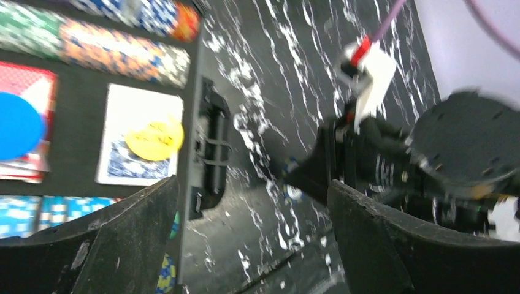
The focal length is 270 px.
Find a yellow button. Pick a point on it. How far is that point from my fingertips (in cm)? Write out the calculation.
Where the fingertips would meet: pixel (251, 181), depth ≈ 14.9 cm
Yellow button: pixel (154, 142), depth ≈ 24.0 cm
Forward = object depth - fingertip depth = 24.0 - 14.9 = 9.1 cm
Right of the fingertips ≈ -8.9 cm
Down from the fingertips ≈ -2.4 cm
Total distance = √(forward² + right² + down²) = √(9.1² + (-8.9)² + (-2.4)²) = 13.0 cm
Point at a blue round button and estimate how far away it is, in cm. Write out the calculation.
Position in the image: (22, 125)
Edge pixels: (22, 98), (22, 155)
Span in the image = 155 - 98 = 57 px
True span ≈ 4.3 cm
Depth = focal length · true span / span in the image = 270 · 4.3 / 57 = 20.4 cm
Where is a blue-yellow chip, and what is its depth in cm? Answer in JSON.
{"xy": [291, 197], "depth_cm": 39.8}
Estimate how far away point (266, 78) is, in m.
0.393
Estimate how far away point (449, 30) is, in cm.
60.9
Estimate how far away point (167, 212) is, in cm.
13.0
